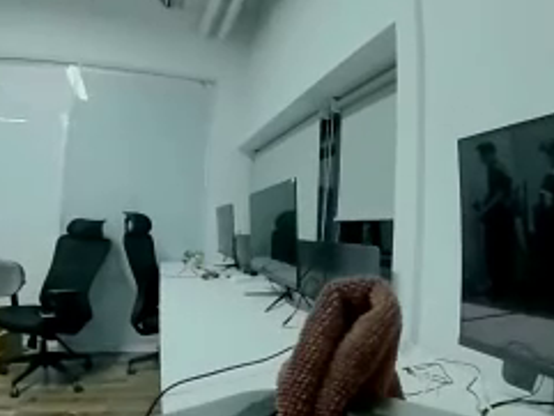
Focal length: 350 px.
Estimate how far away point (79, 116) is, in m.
2.40
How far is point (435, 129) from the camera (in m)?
0.94
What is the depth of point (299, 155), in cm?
213.0
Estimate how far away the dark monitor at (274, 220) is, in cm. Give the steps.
Physical size ≈ 28.1 cm
Opposite edges: (274, 187), (274, 260)
Size in pixels = 260 - 187 = 73 px
Depth = focal length * physical size / size in pixels = 350 * 28.1 / 73 = 134.7 cm
